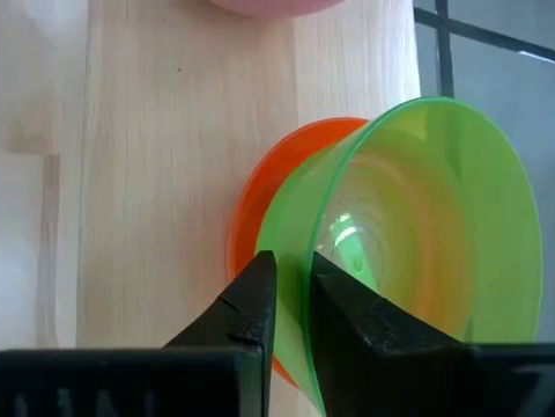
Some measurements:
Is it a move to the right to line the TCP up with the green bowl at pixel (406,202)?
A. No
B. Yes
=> B
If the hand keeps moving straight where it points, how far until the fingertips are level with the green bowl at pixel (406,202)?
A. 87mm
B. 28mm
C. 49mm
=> C
